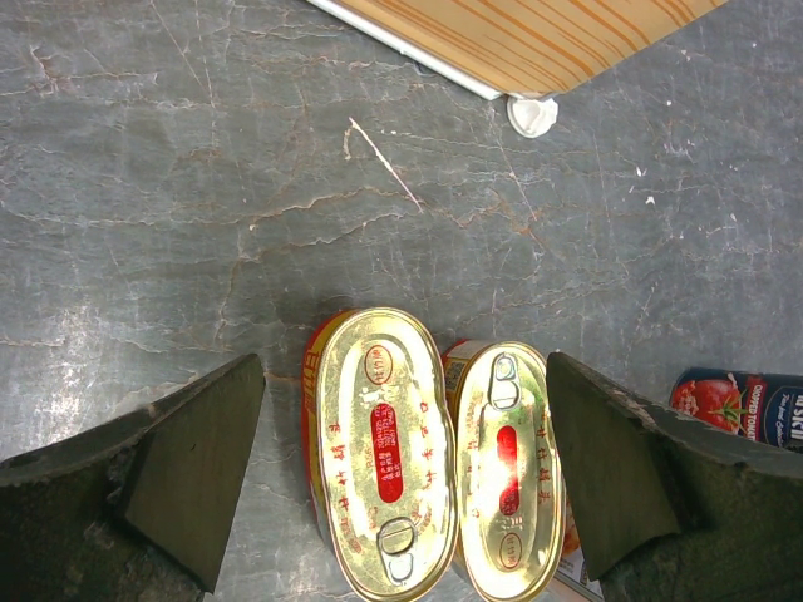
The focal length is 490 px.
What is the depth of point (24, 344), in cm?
21.2
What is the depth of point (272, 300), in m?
0.260
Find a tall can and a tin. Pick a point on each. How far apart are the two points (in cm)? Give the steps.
Tall can: at (754, 406), depth ≈ 33.1 cm
Tin: at (378, 432), depth ≈ 24.1 cm
Offset in the image plane ≈ 25.1 cm
Depth offset = 33.1 - 24.1 = 9.0 cm
Distance = sqrt(offset in the image plane^2 + depth offset^2) = sqrt(25.1^2 + 9.0^2) = 26.7 cm
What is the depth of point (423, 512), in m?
0.249
